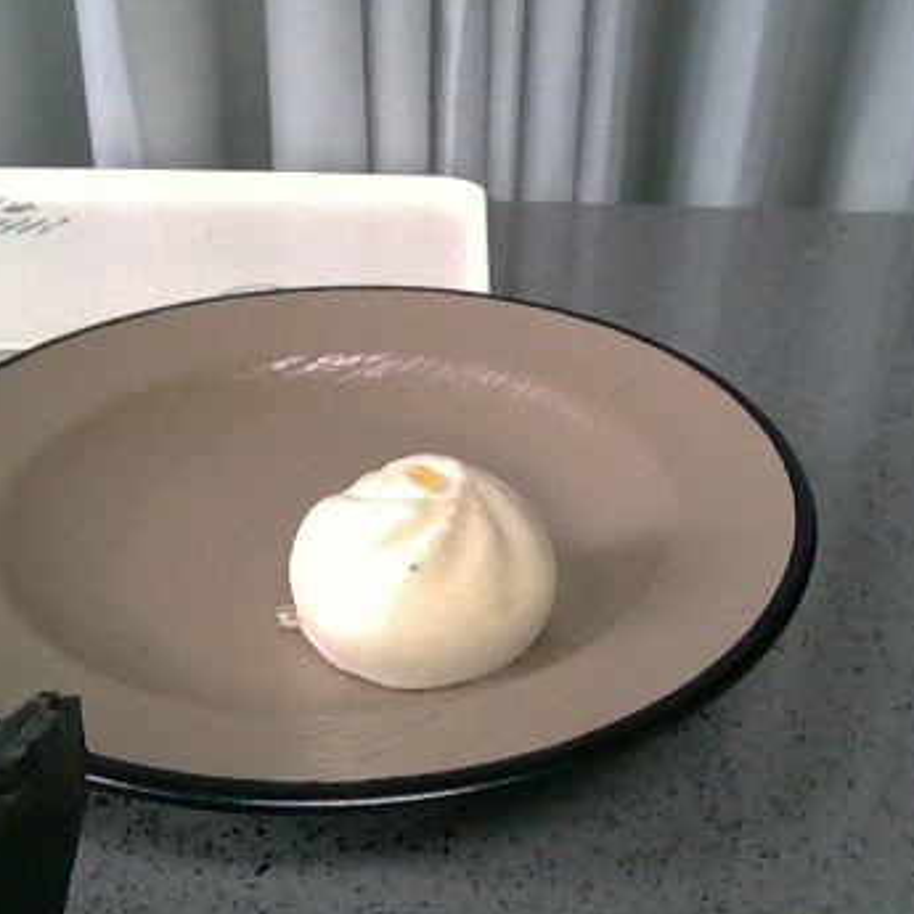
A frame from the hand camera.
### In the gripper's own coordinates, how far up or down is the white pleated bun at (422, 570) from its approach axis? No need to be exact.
6 cm down

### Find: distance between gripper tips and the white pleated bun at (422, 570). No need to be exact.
about 12 cm

